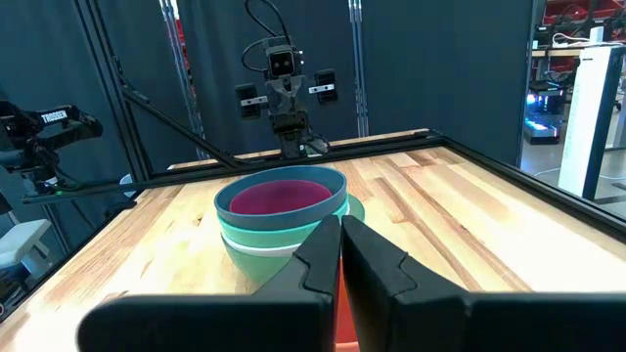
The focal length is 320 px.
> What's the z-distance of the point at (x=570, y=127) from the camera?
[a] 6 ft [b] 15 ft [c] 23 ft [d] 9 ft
[a]
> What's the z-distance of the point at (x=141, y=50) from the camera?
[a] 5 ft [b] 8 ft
[a]
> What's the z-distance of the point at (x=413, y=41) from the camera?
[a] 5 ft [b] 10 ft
[a]
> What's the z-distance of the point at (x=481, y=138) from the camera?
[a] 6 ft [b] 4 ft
[a]
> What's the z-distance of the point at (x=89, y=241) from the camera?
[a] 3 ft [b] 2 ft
[b]
